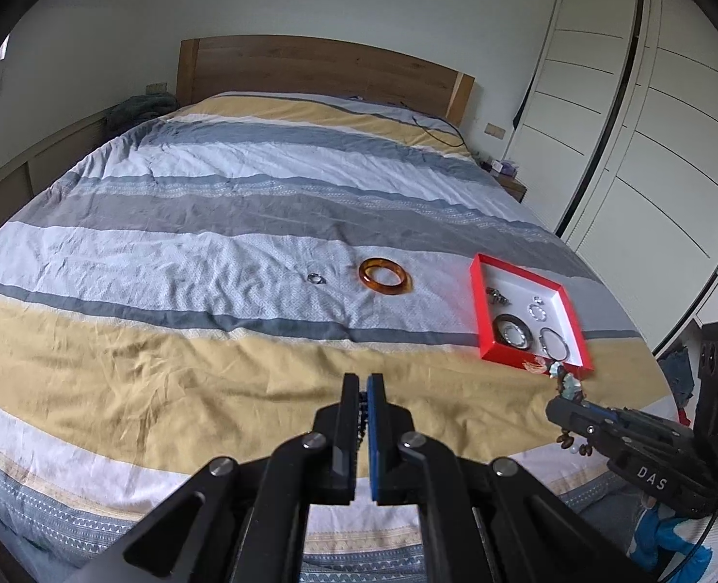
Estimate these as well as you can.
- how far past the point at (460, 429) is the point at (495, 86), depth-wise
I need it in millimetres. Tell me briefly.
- Roughly 1279 mm.
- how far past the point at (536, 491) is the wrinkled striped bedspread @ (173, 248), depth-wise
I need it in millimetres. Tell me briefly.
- Roughly 347 mm.
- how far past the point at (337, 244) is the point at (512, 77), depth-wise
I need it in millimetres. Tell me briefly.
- Roughly 1022 mm.
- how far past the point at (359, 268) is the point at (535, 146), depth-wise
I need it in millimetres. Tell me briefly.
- Roughly 1155 mm.
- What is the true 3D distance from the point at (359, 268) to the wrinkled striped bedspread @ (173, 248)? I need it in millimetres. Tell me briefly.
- They're about 297 mm apart.
